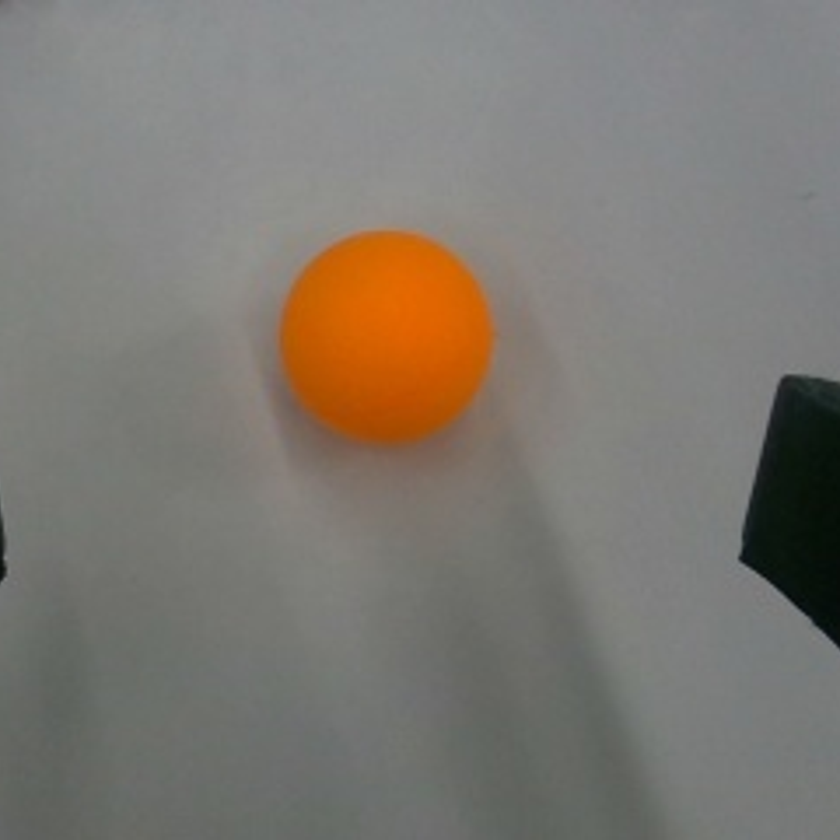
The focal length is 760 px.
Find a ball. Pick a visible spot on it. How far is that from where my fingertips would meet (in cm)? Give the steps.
Where the fingertips would meet: at (377, 464), depth ≈ 11.2 cm
Ball: at (383, 334), depth ≈ 13.2 cm
Forward = object depth − fingertip depth = 13.2 − 11.2 = 2.0 cm
Right of the fingertips ≈ 0.3 cm
Down from the fingertips ≈ -2.1 cm
Total distance = √(forward² + right² + down²) = √(2.0² + 0.3² + (-2.1)²) = 2.9 cm
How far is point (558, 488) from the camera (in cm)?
15.8
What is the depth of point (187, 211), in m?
0.178
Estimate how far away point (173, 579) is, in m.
0.157
